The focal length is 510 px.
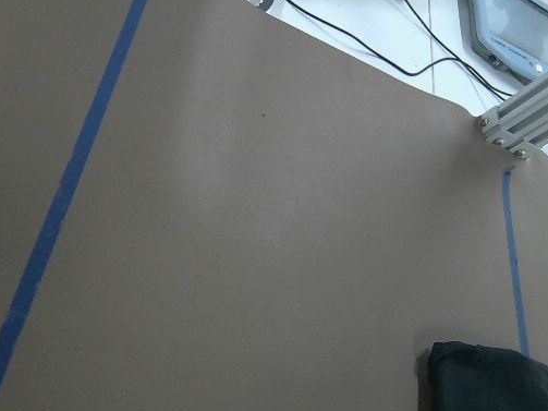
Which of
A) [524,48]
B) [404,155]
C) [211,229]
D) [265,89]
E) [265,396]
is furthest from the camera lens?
[524,48]

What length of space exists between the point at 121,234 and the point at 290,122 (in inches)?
6.98

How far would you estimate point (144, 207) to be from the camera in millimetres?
337

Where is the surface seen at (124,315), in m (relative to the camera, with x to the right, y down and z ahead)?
(-0.089, 0.066, 0.303)

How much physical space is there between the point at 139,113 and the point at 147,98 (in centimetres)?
1.5

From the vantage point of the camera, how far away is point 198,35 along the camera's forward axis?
0.421 m

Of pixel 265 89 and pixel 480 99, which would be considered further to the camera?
pixel 480 99

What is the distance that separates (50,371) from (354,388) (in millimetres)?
198

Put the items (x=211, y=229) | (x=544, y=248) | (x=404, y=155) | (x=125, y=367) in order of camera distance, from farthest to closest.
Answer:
(x=544, y=248)
(x=404, y=155)
(x=211, y=229)
(x=125, y=367)

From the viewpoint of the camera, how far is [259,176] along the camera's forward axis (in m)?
0.392

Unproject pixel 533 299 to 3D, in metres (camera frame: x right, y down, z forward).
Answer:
(0.247, 0.089, 0.479)

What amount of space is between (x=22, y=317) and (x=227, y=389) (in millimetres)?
126

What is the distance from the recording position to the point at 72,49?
0.362 metres

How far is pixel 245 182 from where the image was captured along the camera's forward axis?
0.383 metres

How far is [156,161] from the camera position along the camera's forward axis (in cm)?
35.5

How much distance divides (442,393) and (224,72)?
302 mm

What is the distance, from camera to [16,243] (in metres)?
0.292

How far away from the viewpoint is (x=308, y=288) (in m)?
0.370

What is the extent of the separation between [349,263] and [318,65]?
0.634ft

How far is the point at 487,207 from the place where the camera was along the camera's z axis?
50.4cm

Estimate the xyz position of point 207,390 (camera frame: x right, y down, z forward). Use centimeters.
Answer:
(-4.0, 11.3, 30.7)

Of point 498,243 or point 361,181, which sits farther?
point 498,243

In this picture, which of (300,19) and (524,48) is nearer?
(300,19)
